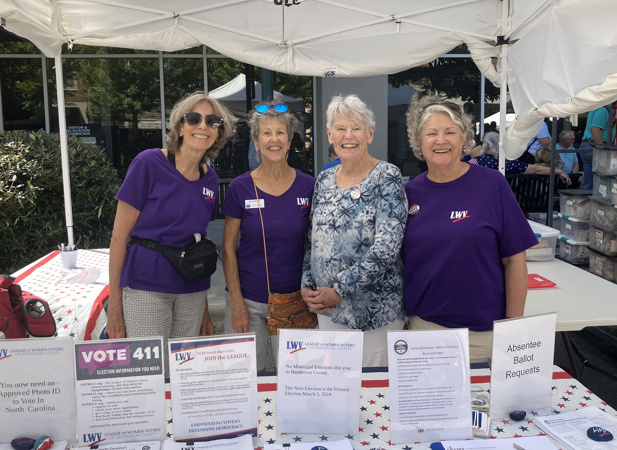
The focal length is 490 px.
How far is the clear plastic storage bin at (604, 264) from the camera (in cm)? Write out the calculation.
Edge pixels: (589, 250), (616, 282)
Real span ≈ 40.5 cm
Span in the image = √((616 − 589)² + (282 − 250)²) = 42 px
Depth = focal length × real span / span in the image = 490 × 40.5 / 42 = 472.5 cm
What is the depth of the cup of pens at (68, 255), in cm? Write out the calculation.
Edge pixels: (68, 245), (68, 268)
Real span ≈ 16.2 cm
Span in the image = 268 − 245 = 23 px
Depth = focal length × real span / span in the image = 490 × 16.2 / 23 = 345.1 cm
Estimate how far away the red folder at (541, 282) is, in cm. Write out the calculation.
Edge pixels: (527, 285), (556, 283)
Real span ≈ 16.9 cm
Span in the image = √((556 − 527)² + (285 − 283)²) = 29 px
Depth = focal length × real span / span in the image = 490 × 16.9 / 29 = 285.6 cm
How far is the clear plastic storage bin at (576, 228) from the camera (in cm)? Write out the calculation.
Edge pixels: (560, 228), (589, 228)
Real span ≈ 29.4 cm
Span in the image = 589 − 560 = 29 px
Depth = focal length × real span / span in the image = 490 × 29.4 / 29 = 496.8 cm
